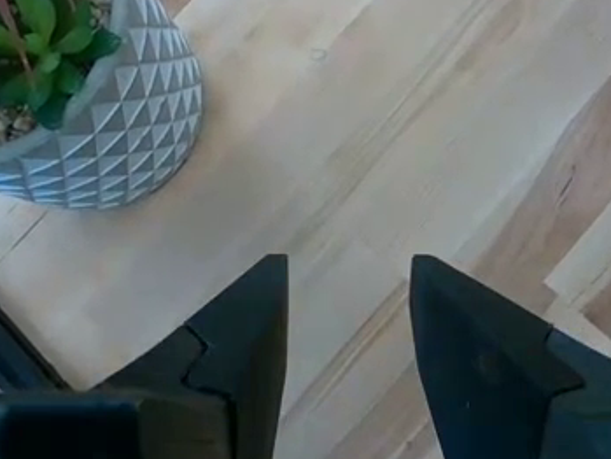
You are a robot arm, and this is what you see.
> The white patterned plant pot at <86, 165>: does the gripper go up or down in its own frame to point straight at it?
Down.
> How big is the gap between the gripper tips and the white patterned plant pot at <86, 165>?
7.2 in.
